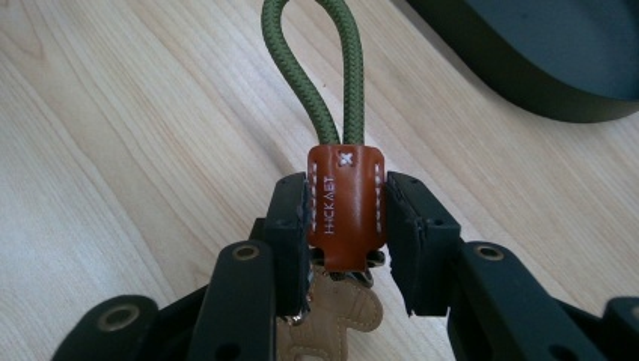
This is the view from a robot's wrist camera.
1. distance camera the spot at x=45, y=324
About 0.147 m.
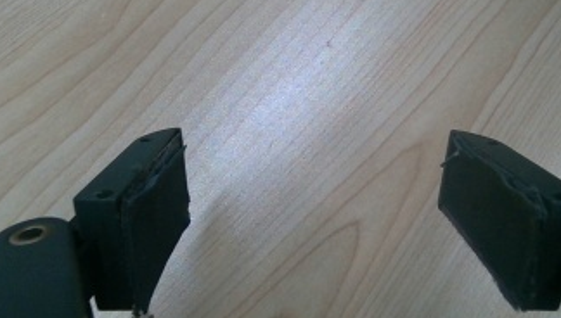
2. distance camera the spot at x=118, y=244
About 0.073 m.
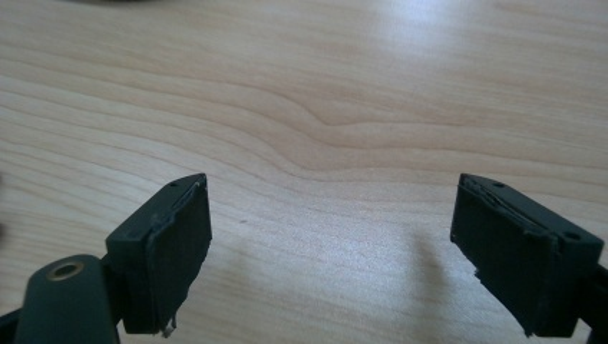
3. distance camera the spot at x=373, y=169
About 0.130 m.
